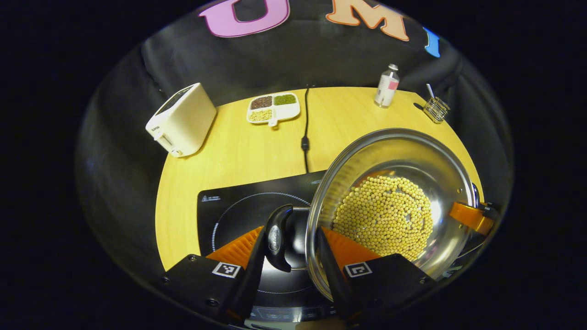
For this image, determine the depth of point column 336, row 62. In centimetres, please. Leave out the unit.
34.4
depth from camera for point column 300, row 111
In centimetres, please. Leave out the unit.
38.2
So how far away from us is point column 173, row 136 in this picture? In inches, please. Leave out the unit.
10.3
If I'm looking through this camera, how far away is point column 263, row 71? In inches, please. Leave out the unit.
14.5
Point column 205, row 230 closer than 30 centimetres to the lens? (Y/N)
Y.
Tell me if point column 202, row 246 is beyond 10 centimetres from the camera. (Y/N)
Y.
